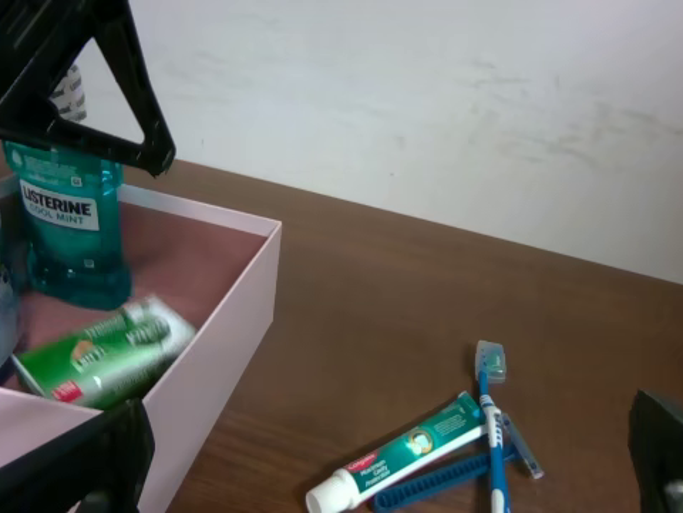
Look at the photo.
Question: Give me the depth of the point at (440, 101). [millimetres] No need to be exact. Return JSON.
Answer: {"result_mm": 558}

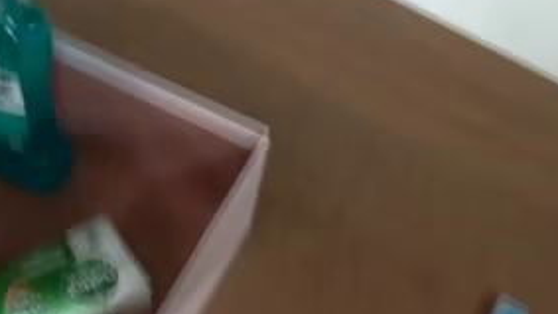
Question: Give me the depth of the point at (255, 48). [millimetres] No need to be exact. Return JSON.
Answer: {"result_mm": 535}

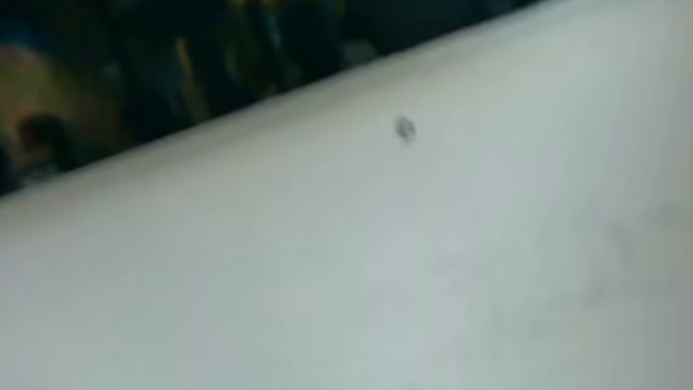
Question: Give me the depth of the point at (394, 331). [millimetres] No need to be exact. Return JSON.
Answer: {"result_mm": 669}

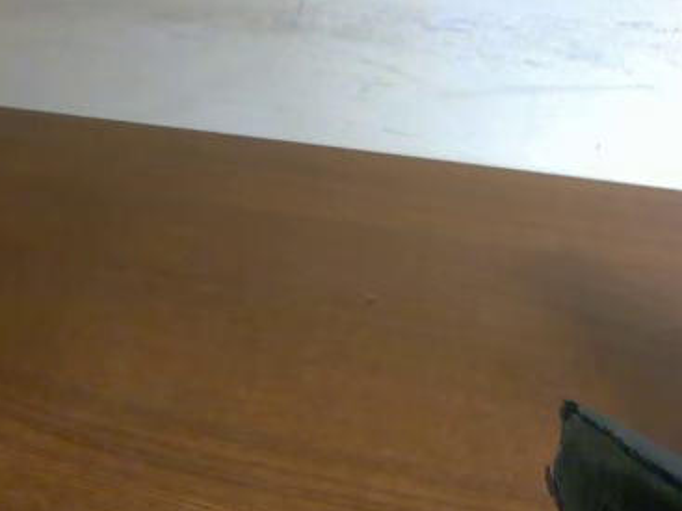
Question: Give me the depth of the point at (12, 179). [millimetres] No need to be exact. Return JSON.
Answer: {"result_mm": 532}

